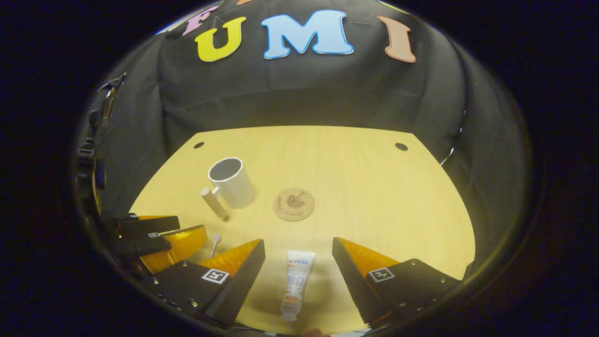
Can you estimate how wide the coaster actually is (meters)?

0.089 metres.

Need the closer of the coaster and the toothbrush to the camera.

The toothbrush.

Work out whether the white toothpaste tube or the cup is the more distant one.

The cup.

